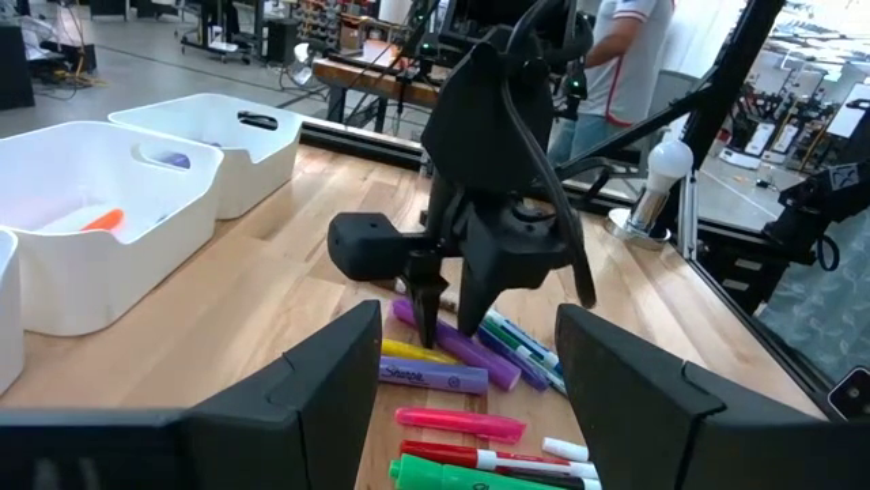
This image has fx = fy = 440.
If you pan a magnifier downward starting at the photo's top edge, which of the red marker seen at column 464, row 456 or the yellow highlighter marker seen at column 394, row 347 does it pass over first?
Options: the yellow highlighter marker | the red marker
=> the yellow highlighter marker
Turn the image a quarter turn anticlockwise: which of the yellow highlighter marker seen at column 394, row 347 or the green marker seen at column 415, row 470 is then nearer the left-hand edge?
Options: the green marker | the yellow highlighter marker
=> the yellow highlighter marker
